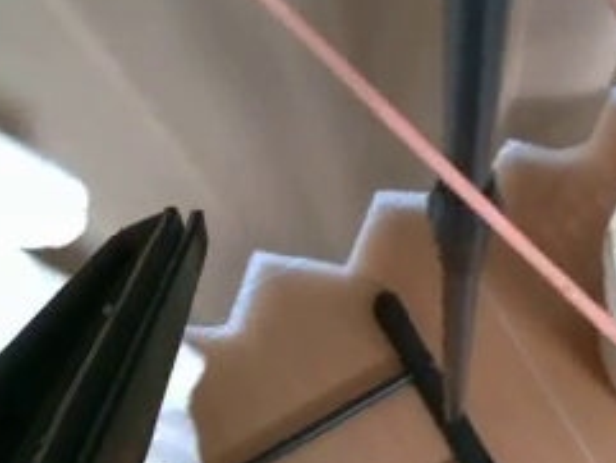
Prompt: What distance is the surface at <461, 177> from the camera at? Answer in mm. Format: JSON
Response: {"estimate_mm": 322}

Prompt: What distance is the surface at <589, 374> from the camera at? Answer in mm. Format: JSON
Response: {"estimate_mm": 1123}

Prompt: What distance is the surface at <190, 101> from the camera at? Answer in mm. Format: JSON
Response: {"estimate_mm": 759}

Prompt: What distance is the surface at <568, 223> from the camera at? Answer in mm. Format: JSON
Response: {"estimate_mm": 1216}

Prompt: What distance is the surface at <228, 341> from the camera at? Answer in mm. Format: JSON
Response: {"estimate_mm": 1200}

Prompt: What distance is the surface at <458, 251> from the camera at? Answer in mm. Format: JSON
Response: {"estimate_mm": 403}

